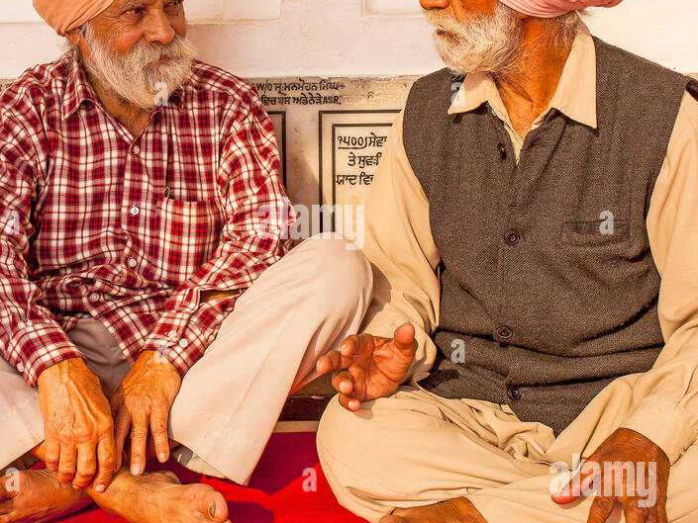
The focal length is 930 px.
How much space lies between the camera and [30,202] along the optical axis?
256 centimetres

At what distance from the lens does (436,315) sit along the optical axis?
2.54 m

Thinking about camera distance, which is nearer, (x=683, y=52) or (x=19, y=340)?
(x=19, y=340)

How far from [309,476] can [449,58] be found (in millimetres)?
1228

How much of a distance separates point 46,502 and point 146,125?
3.63 feet

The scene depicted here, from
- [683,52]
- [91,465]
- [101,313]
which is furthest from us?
[683,52]

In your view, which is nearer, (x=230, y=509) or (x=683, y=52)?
(x=230, y=509)

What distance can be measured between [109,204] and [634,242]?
56.7 inches

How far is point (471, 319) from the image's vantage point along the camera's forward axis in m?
2.42

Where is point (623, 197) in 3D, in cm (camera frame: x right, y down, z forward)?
(66, -16, 228)

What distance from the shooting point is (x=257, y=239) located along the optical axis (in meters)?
2.55

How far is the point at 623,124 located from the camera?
2.26 metres

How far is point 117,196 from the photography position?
2.66 meters

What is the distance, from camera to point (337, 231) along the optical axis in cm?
341

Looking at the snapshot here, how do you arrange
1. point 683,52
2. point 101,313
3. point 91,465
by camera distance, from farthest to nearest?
point 683,52 → point 101,313 → point 91,465

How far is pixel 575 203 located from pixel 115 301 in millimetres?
1306

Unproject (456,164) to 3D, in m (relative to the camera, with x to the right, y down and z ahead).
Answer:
(0.28, -0.25, 2.43)

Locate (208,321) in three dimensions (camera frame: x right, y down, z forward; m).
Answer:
(-0.36, 0.16, 2.39)

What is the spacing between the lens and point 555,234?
2.30m

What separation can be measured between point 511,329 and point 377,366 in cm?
36

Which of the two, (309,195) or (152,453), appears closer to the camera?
(152,453)

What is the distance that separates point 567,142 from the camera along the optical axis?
2.29 meters

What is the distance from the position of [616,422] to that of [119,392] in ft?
4.02
